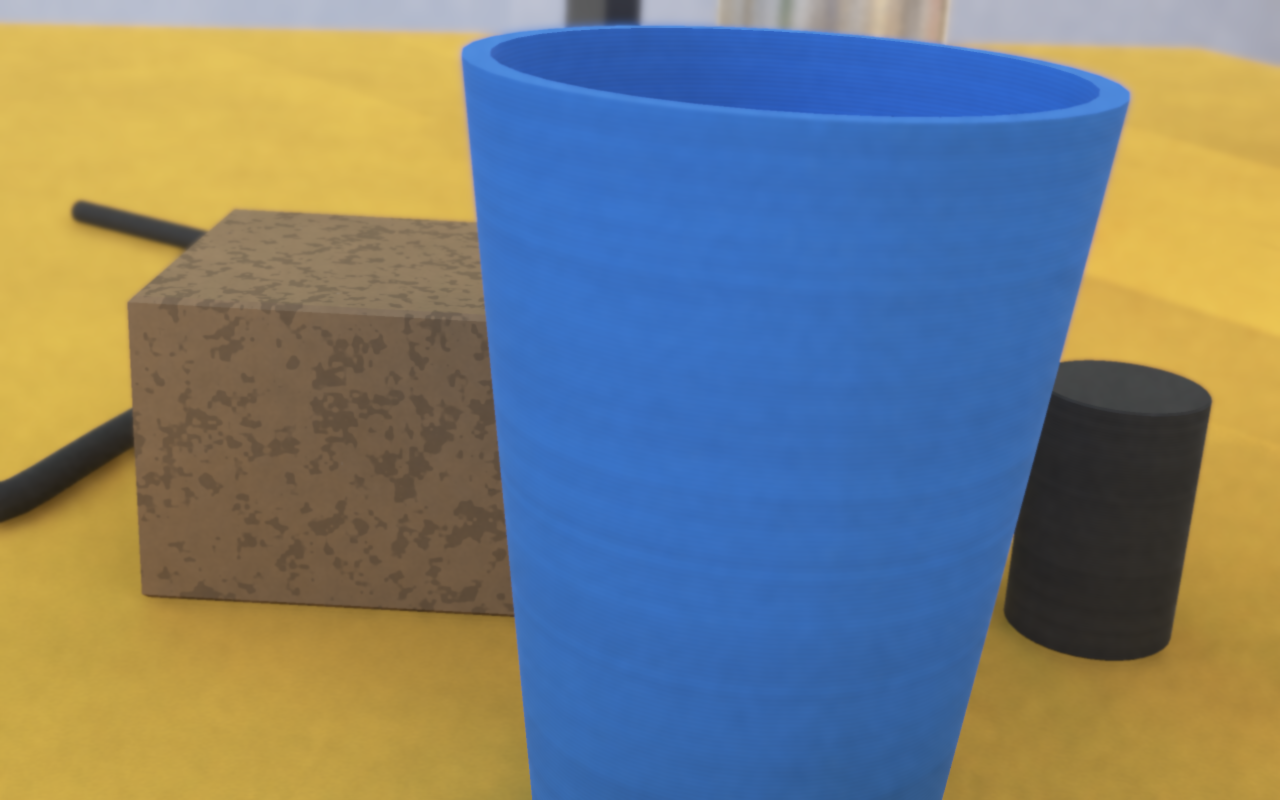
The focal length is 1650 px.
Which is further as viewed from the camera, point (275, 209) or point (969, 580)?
point (275, 209)

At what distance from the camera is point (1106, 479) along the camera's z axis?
236 millimetres

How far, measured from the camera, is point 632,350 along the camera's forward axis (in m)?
0.15

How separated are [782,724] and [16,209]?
37.7 centimetres

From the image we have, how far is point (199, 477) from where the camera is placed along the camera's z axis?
0.789 ft

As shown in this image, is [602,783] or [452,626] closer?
[602,783]

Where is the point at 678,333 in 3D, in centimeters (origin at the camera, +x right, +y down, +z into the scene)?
(0.4, -0.6, 15.0)

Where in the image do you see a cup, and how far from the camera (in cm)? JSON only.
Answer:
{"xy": [768, 387], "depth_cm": 15.0}

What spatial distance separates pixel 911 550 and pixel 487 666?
90 mm

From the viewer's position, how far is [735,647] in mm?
163

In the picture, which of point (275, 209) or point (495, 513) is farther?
point (275, 209)

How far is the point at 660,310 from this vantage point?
0.15 metres

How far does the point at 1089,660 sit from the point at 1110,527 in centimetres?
2.2

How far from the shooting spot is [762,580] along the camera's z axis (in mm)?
159

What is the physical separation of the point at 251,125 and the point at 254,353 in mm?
411

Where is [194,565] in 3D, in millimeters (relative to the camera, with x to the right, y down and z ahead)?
(-66, 25, 245)

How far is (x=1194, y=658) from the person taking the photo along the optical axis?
247mm

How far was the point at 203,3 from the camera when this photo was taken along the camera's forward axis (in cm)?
324.0
